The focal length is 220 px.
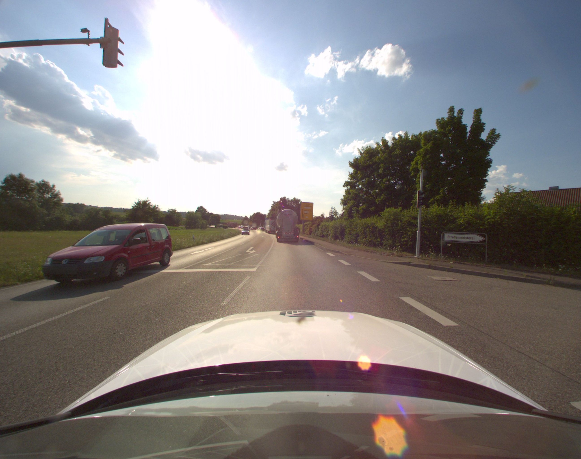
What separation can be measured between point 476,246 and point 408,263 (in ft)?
11.6

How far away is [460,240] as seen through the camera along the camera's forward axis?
10115 millimetres

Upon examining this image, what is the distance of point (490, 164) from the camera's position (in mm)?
12992

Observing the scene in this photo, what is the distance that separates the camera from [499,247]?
30.9 ft

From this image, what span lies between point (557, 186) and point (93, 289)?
53307 mm

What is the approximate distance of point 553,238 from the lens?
861 cm

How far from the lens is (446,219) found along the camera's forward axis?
37.2 feet

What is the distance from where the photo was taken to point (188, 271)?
813 cm

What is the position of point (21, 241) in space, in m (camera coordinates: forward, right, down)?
(13.87, -17.41, 0.81)

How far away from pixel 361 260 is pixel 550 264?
7283 mm

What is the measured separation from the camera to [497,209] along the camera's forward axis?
31.6ft

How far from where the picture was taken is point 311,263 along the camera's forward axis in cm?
988

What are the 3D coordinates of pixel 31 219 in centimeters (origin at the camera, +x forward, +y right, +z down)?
(3694, -4468, -138)

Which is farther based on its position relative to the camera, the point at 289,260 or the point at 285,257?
the point at 285,257

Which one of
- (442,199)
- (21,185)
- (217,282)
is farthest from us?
(21,185)

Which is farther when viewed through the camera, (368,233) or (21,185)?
(21,185)

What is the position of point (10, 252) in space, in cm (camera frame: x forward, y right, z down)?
(1009, -1321, 109)

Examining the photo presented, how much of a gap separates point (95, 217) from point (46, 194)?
834 centimetres

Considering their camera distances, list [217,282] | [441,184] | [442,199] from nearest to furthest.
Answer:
1. [217,282]
2. [442,199]
3. [441,184]

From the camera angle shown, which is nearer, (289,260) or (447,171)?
(289,260)

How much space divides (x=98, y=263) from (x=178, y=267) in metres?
2.66

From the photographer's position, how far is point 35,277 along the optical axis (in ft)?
23.6

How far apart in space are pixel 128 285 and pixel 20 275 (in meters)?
4.53
